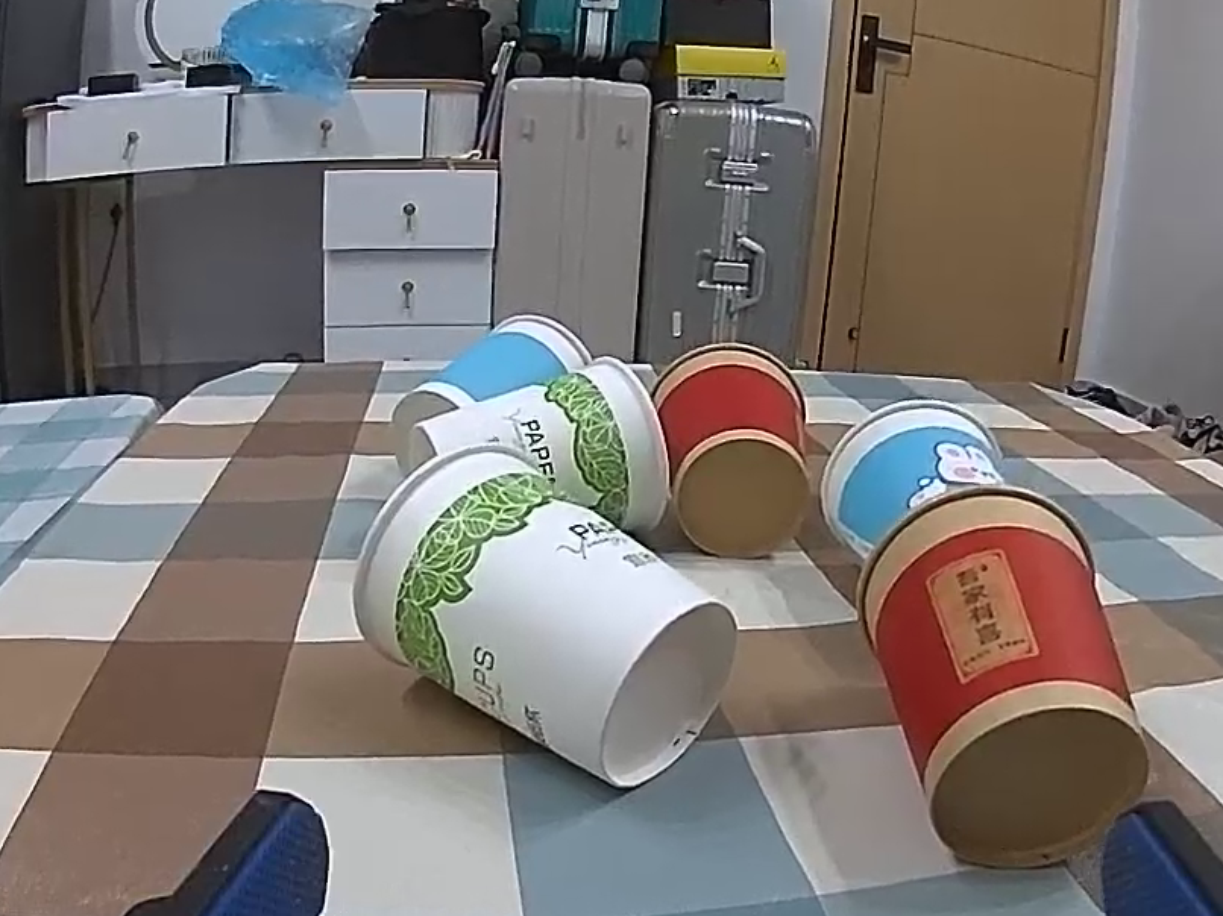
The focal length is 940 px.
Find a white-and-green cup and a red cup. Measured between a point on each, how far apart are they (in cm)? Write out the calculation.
White-and-green cup: pixel (496, 587), depth ≈ 24.3 cm
Red cup: pixel (977, 601), depth ≈ 24.4 cm
Difference in the image plane ≈ 12.9 cm
Depth difference = 24.4 − 24.3 = 0.1 cm
Total distance = √(difference in the image plane² + depth difference²) = √(12.9² + 0.1²) = 12.9 cm
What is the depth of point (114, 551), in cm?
35.0
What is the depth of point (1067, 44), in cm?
253.9
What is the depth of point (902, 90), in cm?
246.2
